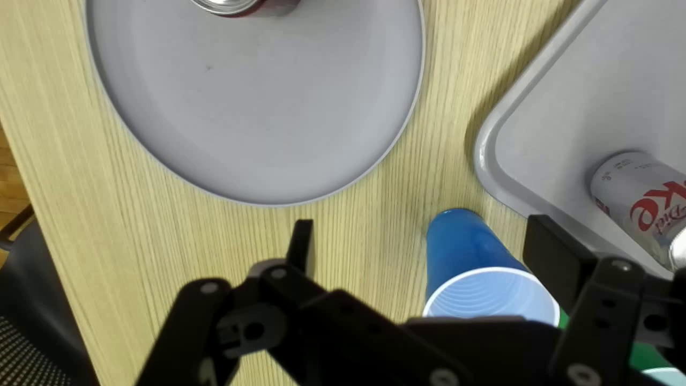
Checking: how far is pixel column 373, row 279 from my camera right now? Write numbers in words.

Four hundred eleven millimetres

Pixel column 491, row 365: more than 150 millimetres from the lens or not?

No

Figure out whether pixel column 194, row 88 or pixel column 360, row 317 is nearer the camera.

Pixel column 360, row 317

